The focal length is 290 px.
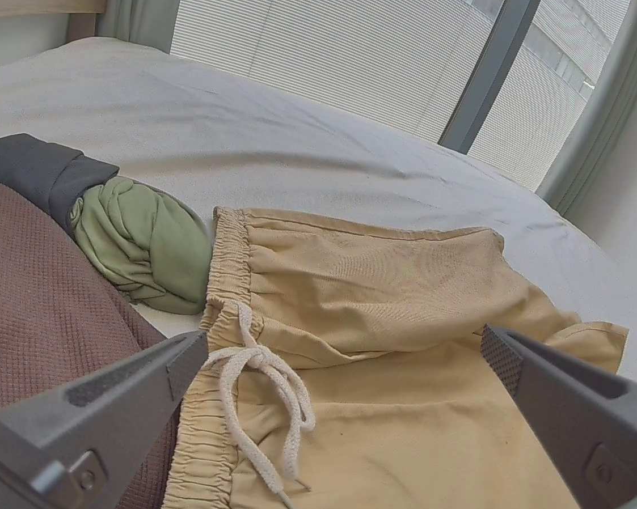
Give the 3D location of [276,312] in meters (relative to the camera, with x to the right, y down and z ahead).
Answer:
(-0.029, 0.040, 0.207)

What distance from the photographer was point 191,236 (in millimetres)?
218

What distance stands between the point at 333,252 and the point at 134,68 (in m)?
0.71

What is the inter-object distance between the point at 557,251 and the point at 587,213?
140.1cm

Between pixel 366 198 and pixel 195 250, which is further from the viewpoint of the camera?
pixel 366 198

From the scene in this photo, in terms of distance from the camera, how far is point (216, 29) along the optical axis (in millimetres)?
856

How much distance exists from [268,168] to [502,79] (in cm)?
130.6

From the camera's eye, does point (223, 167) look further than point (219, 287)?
Yes

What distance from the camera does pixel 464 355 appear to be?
0.845 feet

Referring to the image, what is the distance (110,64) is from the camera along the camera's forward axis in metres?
0.52

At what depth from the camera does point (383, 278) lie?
0.25m

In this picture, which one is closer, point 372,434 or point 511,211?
point 372,434

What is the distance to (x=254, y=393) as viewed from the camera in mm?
165

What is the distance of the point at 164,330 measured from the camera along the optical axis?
19.3cm

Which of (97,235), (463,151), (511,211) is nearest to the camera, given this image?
(97,235)

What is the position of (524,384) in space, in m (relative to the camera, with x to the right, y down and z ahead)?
(0.054, 0.038, 0.068)

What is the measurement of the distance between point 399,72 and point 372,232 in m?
1.08

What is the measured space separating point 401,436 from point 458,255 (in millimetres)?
219

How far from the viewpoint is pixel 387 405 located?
203 mm

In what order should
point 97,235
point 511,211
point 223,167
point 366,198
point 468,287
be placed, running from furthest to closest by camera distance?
point 511,211 > point 366,198 > point 223,167 > point 468,287 > point 97,235

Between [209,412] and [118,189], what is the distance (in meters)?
0.17

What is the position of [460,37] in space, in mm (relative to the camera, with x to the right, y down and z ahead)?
(657, -966, 1009)

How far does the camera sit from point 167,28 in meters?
0.75
